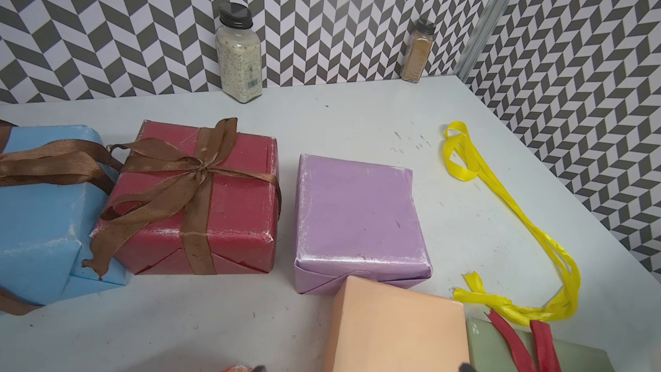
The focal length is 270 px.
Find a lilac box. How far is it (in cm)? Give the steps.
Position in the image: (358, 231)
Endpoints: (296, 224), (420, 227)
Apparent size = √((420 − 296)² + (227 − 224)²) = 124 px
Real size ≈ 13.5 cm
Distance from the camera = focal length × real size ÷ apparent size = 270 × 13.5 ÷ 124 = 29.4 cm
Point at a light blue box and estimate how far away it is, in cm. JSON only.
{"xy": [31, 239], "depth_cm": 19.8}
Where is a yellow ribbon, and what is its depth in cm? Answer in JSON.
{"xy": [560, 308], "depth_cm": 38.4}
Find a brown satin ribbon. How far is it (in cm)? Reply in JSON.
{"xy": [184, 191], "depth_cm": 24.6}
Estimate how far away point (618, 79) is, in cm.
50.5
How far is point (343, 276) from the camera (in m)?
0.271
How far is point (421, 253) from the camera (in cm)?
27.9
